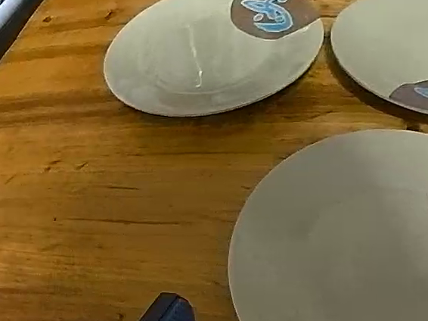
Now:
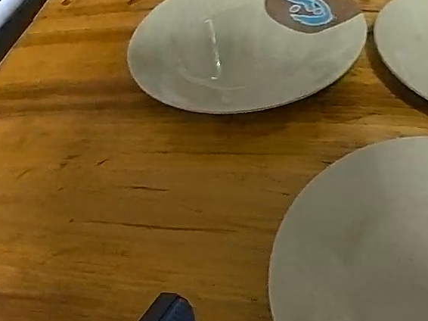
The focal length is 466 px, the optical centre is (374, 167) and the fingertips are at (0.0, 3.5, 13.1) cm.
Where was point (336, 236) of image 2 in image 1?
[290, 225]
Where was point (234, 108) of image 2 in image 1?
[201, 111]
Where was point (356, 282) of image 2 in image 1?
[310, 266]
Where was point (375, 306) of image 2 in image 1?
[327, 287]
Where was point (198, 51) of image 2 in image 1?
[168, 61]
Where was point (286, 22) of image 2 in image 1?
[249, 30]
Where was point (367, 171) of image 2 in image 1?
[319, 164]
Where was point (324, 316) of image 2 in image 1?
[281, 298]
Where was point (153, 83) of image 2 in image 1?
[127, 92]
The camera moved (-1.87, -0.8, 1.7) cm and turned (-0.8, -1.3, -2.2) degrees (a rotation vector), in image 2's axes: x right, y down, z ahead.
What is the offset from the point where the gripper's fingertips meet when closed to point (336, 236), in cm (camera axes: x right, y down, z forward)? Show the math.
Match in image 1: (290, 225)
Lens distortion: small
With the camera's turn undone = (290, 225) rotated by (0.8, 1.3, 2.2) degrees = (299, 215)
Parallax in x = 299 - 336 = -37 px
Pixels from centre = 299 - 374 = -75 px
Depth = (focal length × move right - pixels from centre × move ahead) / parallax = (466 × (-1.87) - (-75) × 1.7) / (-37) = (-871.42 - (-127.5)) / (-37) = -743.92 / (-37) = 20.1 cm
Right of the camera = (x - centre x) × depth / focal length = (336 - 374) × 20.1 / 466 = -1.6 cm
Down from the camera = (y - centre y) × depth / focal length = (236 - 167) × 20.1 / 466 = 3.0 cm
From the fingertips = (right, down, depth) - fingertips = (-1.6, 3.0, 20.1) - (0.0, 3.5, 13.1) = (-1.6, -0.5, 7.0) cm
Between the fingers? no
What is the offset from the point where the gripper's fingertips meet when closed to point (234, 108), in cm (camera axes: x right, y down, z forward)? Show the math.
Match in image 1: (201, 111)
Lens distortion: too large to triangulate
Estimated depth ≈ 23.1 cm
Right of the camera ≈ -7.2 cm
Down from the camera ≈ -3.0 cm
From the fingertips = (right, down, depth) - fingertips = (-7.2, -3.0, 23.1) - (0.0, 3.5, 13.1) = (-7.2, -6.5, 10.0) cm
Between the fingers? no
